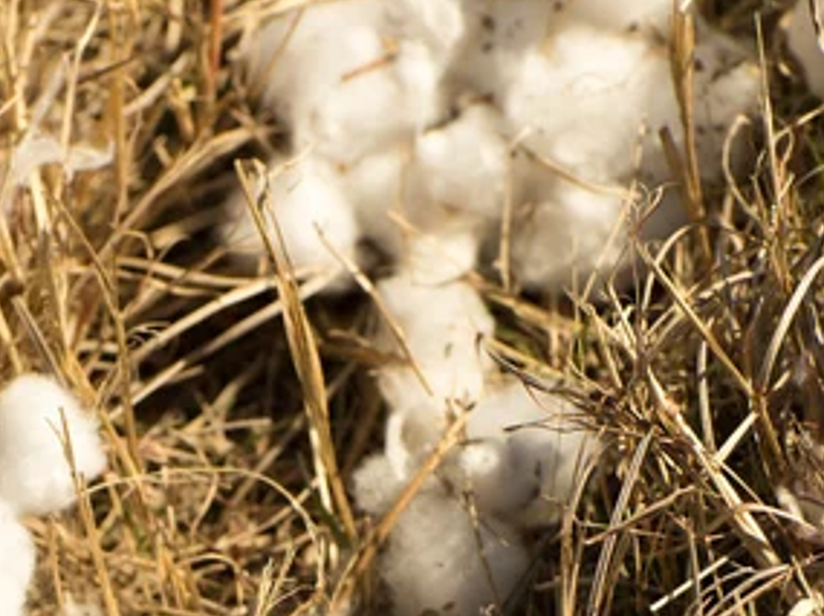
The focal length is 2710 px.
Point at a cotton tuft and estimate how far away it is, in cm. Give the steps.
Position in the image: (39, 446)
Edges: (36, 516), (41, 377)
Apparent size = √((41 - 36)² + (516 - 377)²) = 139 px
Actual size ≈ 2.7 cm
Distance = focal length × actual size / apparent size = 2710 × 2.7 / 139 = 52.6 cm
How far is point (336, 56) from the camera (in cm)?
62.0
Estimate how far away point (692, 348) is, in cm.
54.9
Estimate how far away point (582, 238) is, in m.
0.60
